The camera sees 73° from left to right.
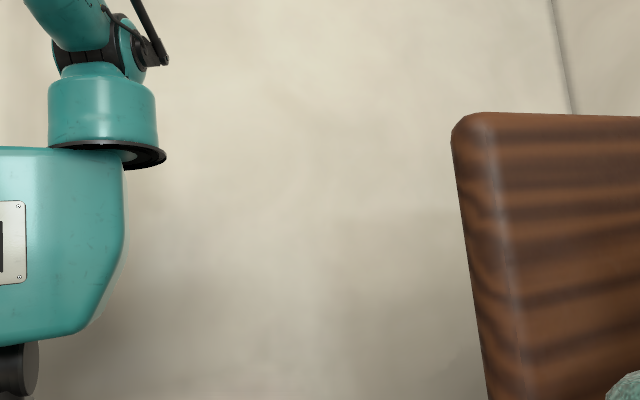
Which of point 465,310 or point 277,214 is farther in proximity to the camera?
point 465,310

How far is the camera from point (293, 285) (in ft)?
3.678

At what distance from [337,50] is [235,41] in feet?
0.987

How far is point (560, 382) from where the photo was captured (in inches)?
19.27

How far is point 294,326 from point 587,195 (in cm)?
76.0

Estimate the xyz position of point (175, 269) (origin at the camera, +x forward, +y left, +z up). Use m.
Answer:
(1.025, 0.341, -0.164)

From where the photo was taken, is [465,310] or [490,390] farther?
[465,310]

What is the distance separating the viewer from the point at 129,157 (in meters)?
0.683

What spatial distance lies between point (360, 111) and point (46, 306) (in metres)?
0.952

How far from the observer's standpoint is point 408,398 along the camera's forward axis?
3.890 ft

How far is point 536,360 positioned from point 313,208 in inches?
29.73

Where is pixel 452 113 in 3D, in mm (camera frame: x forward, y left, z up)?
(1398, -427, 279)

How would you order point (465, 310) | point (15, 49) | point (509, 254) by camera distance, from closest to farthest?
point (509, 254) < point (15, 49) < point (465, 310)

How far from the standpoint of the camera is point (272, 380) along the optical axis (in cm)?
106.4

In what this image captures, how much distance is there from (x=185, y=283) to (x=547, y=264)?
0.792 metres

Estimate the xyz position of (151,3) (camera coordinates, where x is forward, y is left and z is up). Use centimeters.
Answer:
(110.5, 42.9, 50.1)

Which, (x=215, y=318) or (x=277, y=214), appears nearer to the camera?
(x=215, y=318)

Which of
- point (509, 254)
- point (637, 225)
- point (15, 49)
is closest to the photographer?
point (509, 254)

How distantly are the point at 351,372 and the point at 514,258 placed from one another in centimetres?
76.3

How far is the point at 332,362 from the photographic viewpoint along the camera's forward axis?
1.125 meters

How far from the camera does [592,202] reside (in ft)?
1.817

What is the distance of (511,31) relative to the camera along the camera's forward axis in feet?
5.098

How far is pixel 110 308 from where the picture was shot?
96.4 centimetres
